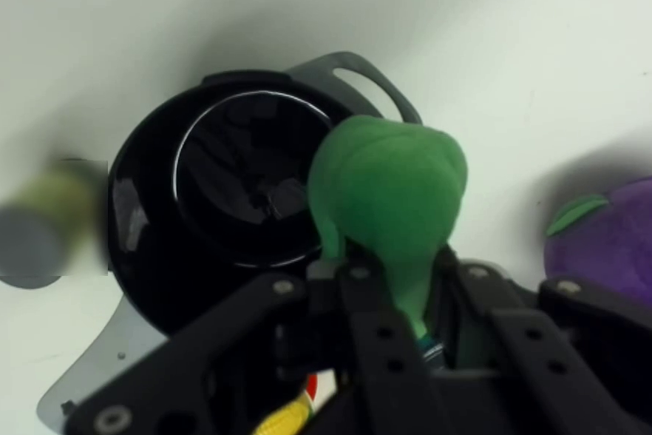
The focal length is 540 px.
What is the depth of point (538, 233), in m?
0.291
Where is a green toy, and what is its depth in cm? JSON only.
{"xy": [386, 188], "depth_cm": 14.7}
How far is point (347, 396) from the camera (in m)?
0.092
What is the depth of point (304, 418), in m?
0.277
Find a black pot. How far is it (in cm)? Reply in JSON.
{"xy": [208, 226], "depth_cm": 28.7}
